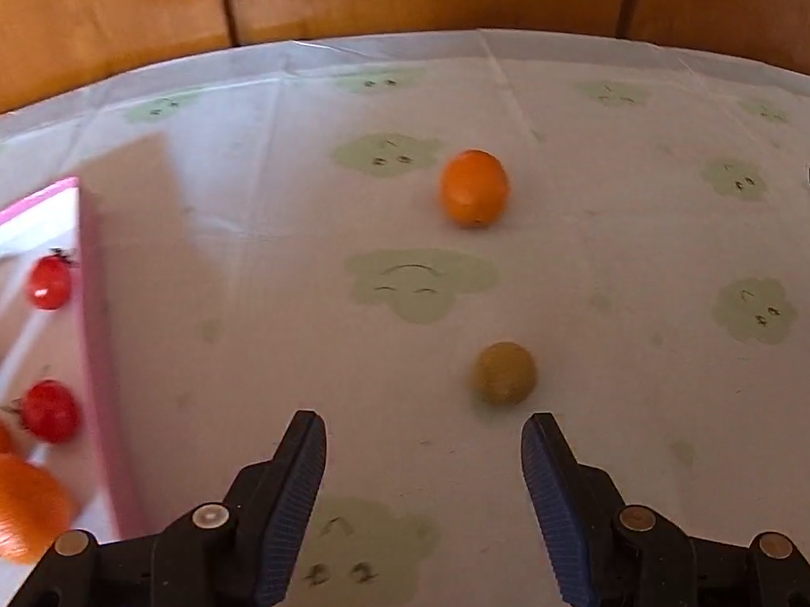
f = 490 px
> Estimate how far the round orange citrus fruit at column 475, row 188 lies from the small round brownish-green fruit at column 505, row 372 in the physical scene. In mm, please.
96 millimetres
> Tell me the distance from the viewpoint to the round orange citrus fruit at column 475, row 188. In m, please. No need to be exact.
0.23 metres
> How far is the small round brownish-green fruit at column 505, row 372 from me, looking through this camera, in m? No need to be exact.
0.17 metres
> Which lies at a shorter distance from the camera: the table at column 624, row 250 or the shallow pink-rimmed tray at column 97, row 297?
the shallow pink-rimmed tray
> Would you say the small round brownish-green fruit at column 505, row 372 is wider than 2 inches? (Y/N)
N
